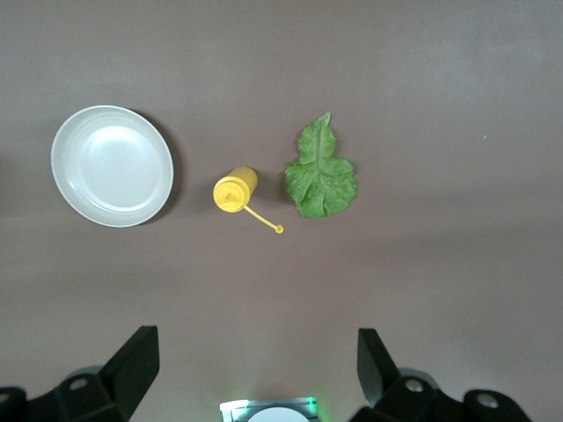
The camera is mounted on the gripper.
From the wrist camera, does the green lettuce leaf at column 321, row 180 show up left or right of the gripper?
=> right
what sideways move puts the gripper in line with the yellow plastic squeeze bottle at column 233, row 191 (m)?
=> 0.05m to the left
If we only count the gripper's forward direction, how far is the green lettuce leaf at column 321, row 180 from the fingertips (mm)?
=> 410mm
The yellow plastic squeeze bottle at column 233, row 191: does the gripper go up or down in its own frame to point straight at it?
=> up
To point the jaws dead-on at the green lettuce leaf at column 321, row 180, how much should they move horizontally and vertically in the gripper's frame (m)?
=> 0.08m to the right, 0.07m up
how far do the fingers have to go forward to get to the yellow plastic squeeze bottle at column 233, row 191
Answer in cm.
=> 27cm
